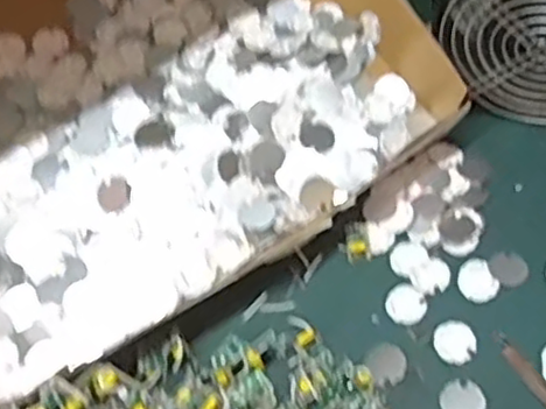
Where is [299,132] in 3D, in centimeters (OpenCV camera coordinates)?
(2.0, -5.2, 53.5)

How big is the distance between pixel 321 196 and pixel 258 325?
9.8 cm

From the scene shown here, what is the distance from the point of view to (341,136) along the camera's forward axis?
53.3 cm

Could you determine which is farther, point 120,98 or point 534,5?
point 120,98

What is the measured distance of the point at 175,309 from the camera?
1.618 feet

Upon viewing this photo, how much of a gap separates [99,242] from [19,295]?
57mm

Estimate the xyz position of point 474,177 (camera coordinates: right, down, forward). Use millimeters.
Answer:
(142, -19, 517)

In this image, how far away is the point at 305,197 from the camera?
515 mm

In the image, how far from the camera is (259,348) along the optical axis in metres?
0.462

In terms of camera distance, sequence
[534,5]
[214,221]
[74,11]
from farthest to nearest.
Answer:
[74,11]
[214,221]
[534,5]

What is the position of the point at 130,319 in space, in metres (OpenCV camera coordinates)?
(-0.087, 0.071, 0.494)

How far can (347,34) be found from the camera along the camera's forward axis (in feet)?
1.852

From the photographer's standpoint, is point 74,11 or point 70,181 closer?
point 70,181

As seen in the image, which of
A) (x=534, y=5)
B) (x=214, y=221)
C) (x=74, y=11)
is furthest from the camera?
(x=74, y=11)

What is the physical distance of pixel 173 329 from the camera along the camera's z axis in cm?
47.8

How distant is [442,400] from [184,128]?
25.0 cm

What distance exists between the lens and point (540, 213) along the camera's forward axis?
49.1 centimetres

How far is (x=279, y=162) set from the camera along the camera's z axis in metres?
0.523

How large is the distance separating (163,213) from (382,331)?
163mm

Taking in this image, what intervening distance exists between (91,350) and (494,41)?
1.071 ft

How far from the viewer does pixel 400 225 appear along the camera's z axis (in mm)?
506

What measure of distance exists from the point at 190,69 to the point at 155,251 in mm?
139
